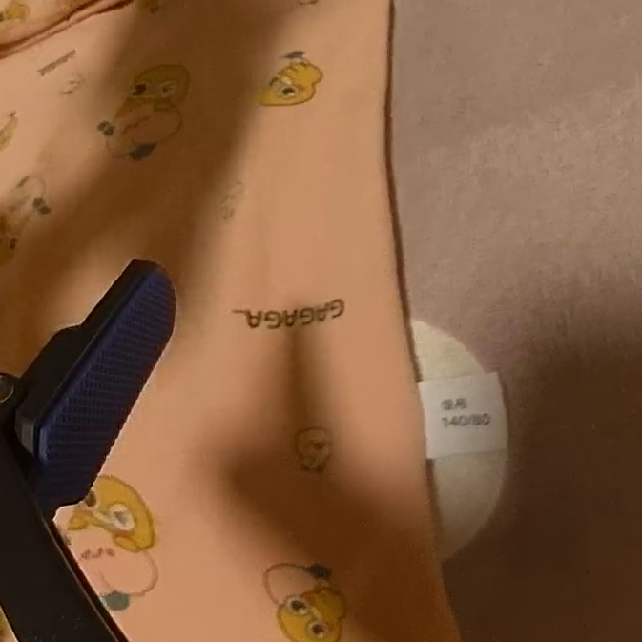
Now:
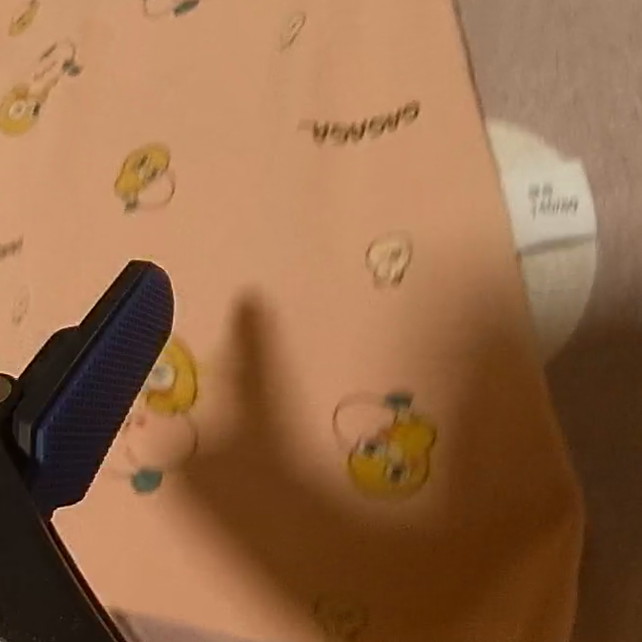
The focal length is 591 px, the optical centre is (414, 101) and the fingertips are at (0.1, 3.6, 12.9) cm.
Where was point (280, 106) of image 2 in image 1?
[220, 283]
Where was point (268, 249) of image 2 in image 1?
[210, 422]
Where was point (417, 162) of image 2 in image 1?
[341, 359]
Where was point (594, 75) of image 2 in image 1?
[524, 276]
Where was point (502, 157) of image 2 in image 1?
[422, 359]
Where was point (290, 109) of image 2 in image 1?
[227, 289]
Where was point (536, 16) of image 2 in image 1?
[471, 201]
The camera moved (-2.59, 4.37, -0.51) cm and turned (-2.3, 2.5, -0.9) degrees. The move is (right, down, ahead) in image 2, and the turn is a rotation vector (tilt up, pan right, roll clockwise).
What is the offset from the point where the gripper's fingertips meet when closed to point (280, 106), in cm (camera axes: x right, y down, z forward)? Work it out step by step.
Same point in image 1: (220, 283)
Lens distortion: too large to triangulate
Estimated depth ≈ 16.2 cm
Right of the camera = (x - centre x) * depth / focal length = (280 - 414) * 16.2 / 591 = -3.7 cm
Down from the camera = (y - centre y) * depth / focal length = (106 - 101) * 16.2 / 591 = 0.1 cm
From the fingertips = (right, down, depth) - fingertips = (-3.7, 0.1, 16.2) - (0.1, 3.6, 12.9) = (-3.8, -3.5, 3.3) cm
Between the fingers? no
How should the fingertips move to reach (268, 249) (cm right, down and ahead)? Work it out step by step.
Same point in image 1: (210, 422)
Lens distortion: too large to triangulate
Estimated depth ≈ 14.0 cm
Right of the camera ≈ -3.6 cm
Down from the camera ≈ 3.7 cm
From the fingertips = (right, down, depth) - fingertips = (-3.6, 3.7, 14.0) - (0.1, 3.6, 12.9) = (-3.7, 0.1, 1.1) cm
Between the fingers? maybe
